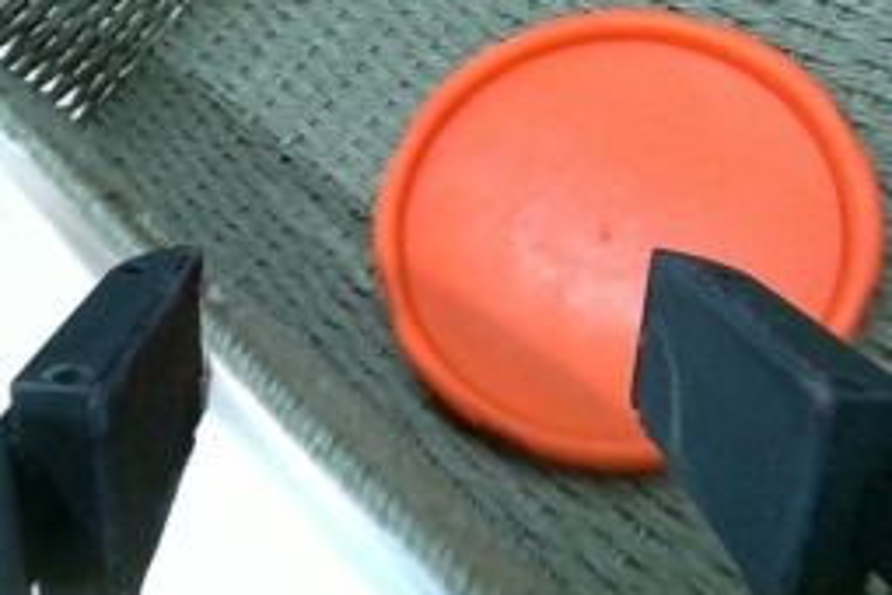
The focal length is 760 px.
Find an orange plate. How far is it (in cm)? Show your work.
Location: (627, 134)
Endpoints: (413, 362), (825, 90)
Apparent size = √((825 - 413)² + (362 - 90)²) = 494 px
True size ≈ 15.3 cm
Distance from the camera = focal length × true size / apparent size = 760 × 15.3 / 494 = 23.5 cm
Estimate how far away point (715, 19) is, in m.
0.274
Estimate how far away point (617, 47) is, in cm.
27.3
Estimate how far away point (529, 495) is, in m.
0.237
